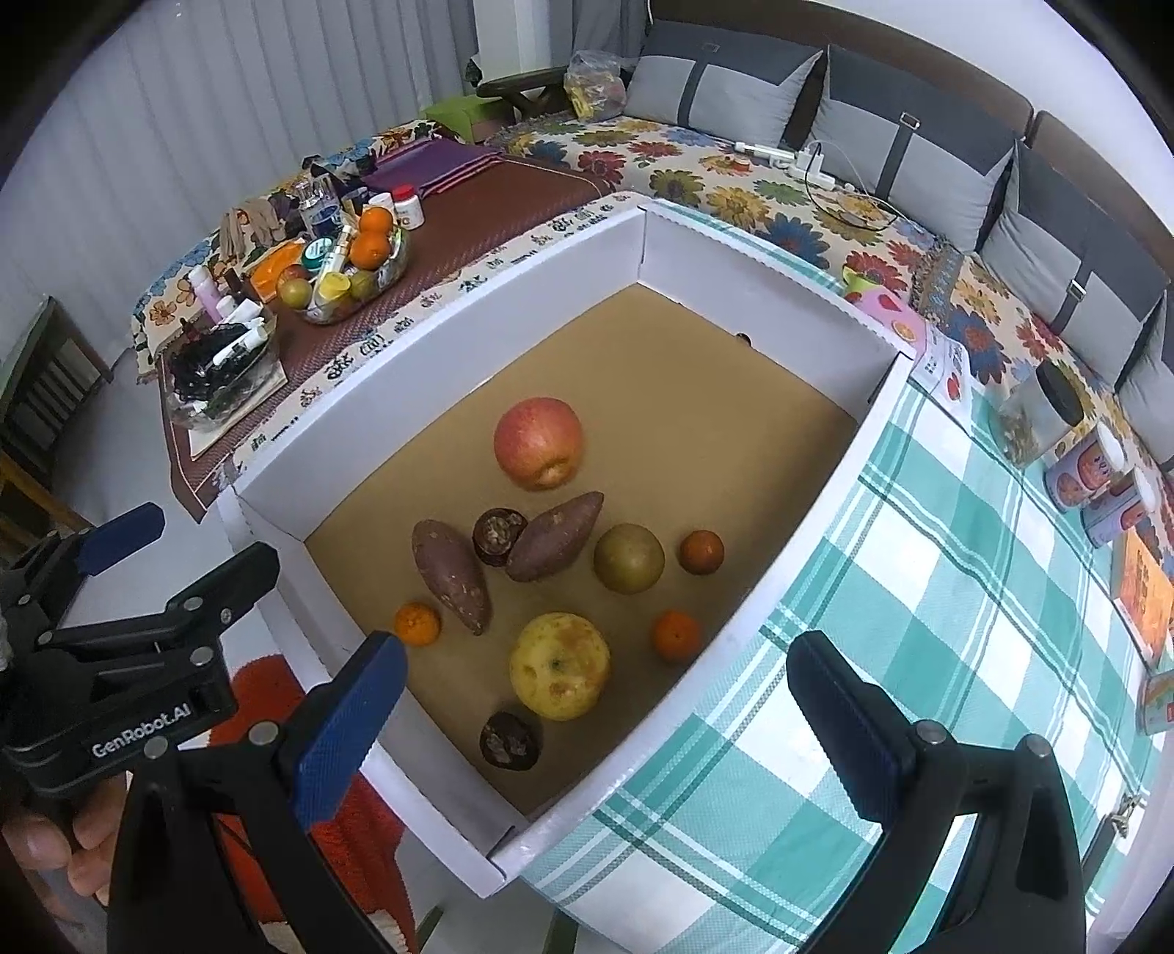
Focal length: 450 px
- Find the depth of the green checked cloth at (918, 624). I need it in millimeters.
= 299
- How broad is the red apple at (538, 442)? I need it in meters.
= 0.067
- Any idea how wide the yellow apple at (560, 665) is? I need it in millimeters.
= 59
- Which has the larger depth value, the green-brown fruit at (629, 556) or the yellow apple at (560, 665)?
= green-brown fruit
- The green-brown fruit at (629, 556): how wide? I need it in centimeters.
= 4.8
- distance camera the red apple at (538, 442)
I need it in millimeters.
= 312
